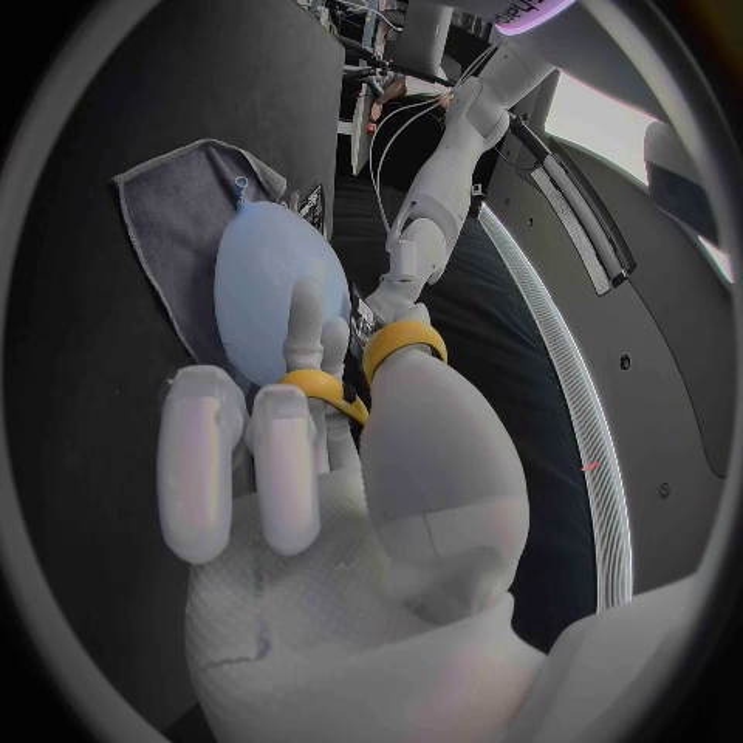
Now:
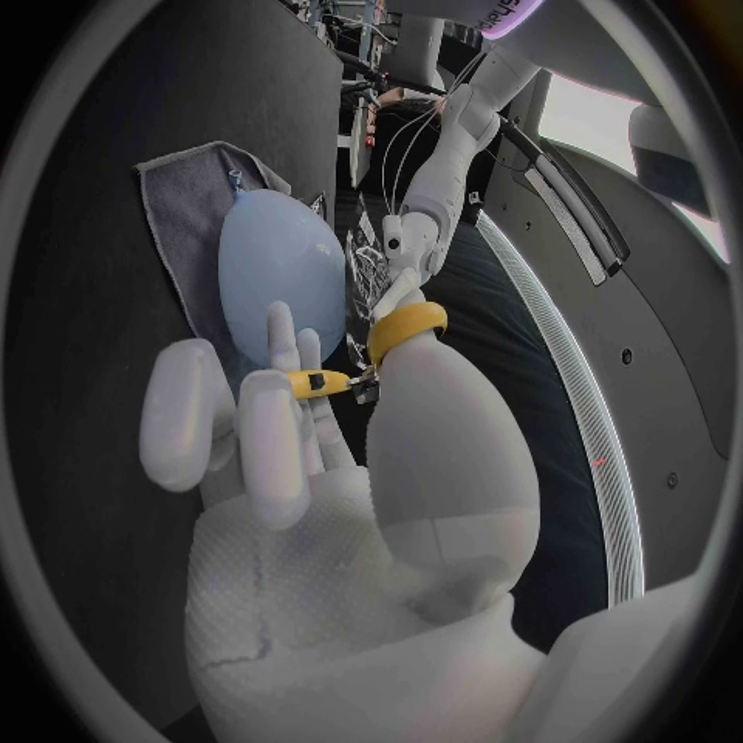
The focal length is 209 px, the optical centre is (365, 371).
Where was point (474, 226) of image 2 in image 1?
[476, 219]
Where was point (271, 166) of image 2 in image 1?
[265, 159]
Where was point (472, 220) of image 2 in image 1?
[474, 212]
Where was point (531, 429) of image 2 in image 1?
[527, 429]
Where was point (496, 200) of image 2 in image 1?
[498, 193]
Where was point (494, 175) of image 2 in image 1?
[498, 169]
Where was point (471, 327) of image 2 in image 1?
[471, 323]
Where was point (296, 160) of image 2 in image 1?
[293, 151]
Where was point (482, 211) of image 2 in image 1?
[484, 203]
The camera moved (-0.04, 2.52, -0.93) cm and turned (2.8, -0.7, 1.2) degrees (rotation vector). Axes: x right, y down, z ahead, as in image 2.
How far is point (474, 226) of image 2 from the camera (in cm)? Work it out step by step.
Match in image 1: (476, 219)
Lens distortion: too large to triangulate
Depth by eye ≈ 236.6 cm
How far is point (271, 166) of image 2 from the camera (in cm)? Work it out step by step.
Match in image 1: (265, 159)
Lens distortion: too large to triangulate
Depth by eye ≈ 27.0 cm
